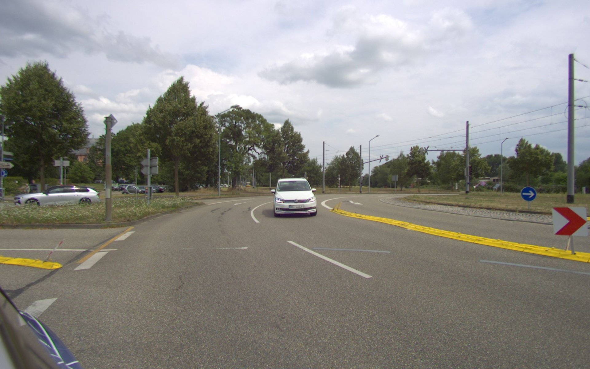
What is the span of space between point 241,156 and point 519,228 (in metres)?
40.3

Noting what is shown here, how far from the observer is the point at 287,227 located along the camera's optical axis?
35.1ft

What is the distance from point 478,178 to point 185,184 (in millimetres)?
55712

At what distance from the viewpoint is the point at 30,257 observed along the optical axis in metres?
6.73

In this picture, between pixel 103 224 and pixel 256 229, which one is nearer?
pixel 256 229

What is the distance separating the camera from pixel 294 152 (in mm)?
48506

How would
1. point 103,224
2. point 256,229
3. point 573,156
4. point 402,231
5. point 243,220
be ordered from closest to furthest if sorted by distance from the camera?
point 402,231
point 256,229
point 103,224
point 243,220
point 573,156

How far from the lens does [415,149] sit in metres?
61.6

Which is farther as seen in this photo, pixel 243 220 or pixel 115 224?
pixel 243 220

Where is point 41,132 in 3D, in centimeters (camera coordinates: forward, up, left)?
(2808, 455, 2279)

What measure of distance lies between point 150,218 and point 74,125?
795 inches

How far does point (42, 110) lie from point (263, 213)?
71.4 feet

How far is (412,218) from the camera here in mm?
13099

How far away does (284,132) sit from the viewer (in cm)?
4739

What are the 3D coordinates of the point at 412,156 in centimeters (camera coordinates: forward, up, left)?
(6081, 525, -2430)

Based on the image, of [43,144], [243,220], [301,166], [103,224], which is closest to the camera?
[103,224]

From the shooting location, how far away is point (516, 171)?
59057mm

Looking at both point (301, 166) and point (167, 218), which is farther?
point (301, 166)

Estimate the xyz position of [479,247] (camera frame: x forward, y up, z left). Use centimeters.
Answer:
(685, -139, -422)

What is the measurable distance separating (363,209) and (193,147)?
18.3 metres

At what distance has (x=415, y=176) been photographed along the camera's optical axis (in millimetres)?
61222

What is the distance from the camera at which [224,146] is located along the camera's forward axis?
49.9m

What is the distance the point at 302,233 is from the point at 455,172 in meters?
62.1
